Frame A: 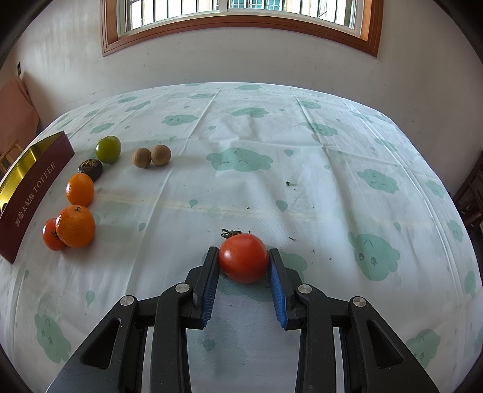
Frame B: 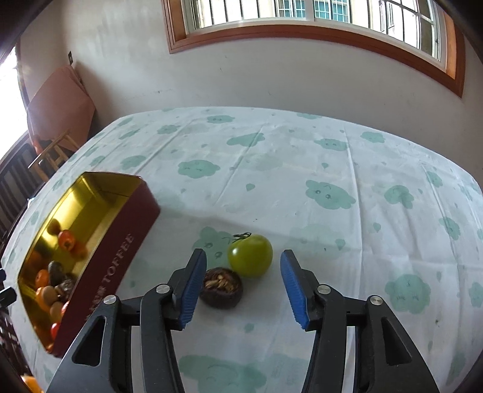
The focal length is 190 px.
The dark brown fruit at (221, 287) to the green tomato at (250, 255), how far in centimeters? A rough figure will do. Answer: approx 3 cm
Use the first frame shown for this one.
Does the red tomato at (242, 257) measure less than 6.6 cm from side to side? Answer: yes
